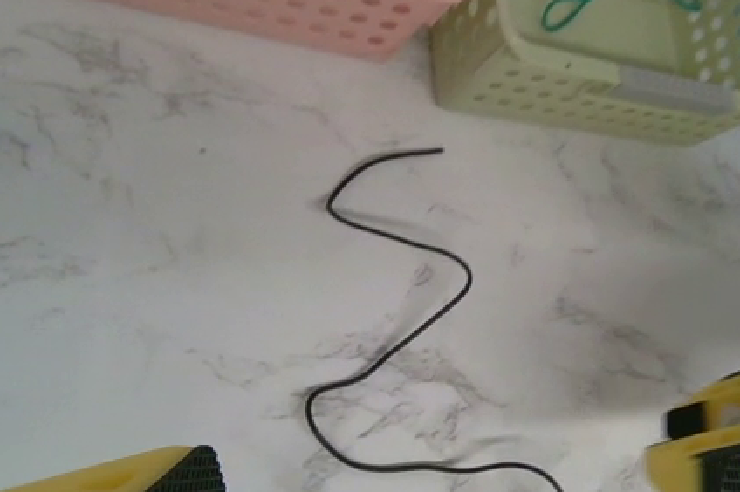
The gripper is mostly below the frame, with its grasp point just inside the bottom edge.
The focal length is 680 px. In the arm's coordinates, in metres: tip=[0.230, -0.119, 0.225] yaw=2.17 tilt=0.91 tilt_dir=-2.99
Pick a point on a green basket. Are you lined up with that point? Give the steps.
Green basket: at (692, 84)
Spot straight below the gripper: (218, 476)
Error right in the image ≈ 0.195 m
Error up in the image ≈ 0.193 m
Image right, in the arm's axes = (cos(yaw), sin(yaw)) = (cos(2.17), sin(2.17)) = (-0.564, 0.826)
Image up, in the arm's axes = (-sin(yaw), cos(yaw)) = (-0.826, -0.564)
Move = error right × image right + error up × image up = 0.195 × (-0.564, 0.826) + 0.193 × (-0.826, -0.564) = (-0.269, 0.052) m
New position = tip + move = (0.230, -0.119) + (-0.269, 0.052) = (-0.039, -0.067) m
Length of the move = √((-0.269)² + 0.052²) = 0.274 m
Lined up (within 0.02 m)? 0.274 ≥ 0.02, so no
